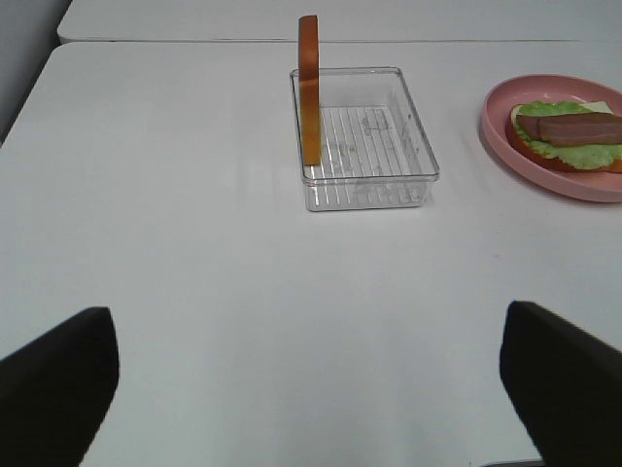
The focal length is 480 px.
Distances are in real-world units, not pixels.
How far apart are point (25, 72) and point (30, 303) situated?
377 mm

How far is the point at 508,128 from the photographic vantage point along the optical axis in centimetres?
55.6

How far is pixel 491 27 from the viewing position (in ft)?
2.460

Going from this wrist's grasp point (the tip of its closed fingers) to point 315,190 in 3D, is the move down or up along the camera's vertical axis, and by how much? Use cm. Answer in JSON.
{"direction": "up", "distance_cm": 5.3}

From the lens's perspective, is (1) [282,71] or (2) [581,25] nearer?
(1) [282,71]

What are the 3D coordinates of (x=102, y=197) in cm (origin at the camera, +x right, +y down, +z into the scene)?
(-20.4, -1.5, 47.8)

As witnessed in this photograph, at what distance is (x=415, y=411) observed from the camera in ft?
1.150

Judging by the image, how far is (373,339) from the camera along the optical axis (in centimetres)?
38.8

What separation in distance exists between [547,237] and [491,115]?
0.585 ft

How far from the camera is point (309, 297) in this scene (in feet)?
1.351

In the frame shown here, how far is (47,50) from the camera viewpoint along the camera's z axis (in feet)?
2.270

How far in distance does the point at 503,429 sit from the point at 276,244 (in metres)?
0.234

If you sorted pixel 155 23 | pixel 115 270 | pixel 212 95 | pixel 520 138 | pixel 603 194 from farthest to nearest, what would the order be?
pixel 155 23, pixel 212 95, pixel 520 138, pixel 603 194, pixel 115 270

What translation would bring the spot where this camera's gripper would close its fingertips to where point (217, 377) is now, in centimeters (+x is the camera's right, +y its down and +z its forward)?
(-6.9, 9.2, 23.9)

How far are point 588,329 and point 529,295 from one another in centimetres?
5.1

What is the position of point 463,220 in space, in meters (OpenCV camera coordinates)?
(0.153, 0.008, 0.479)

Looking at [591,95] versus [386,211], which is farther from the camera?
[591,95]

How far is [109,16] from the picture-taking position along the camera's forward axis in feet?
2.361

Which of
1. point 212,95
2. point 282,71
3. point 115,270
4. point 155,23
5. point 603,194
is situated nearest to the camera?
point 115,270

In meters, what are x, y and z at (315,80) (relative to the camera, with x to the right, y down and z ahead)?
(0.006, -0.123, 0.446)

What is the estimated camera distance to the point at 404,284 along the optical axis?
425mm

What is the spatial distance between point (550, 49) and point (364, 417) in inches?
24.44

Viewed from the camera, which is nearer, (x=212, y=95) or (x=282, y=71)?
(x=212, y=95)

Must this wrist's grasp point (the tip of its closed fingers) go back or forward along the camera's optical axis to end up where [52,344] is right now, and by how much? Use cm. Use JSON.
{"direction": "back", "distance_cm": 2.5}

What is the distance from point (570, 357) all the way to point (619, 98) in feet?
2.020

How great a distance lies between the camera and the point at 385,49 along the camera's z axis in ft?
2.274

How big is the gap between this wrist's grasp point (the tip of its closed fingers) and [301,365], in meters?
0.263
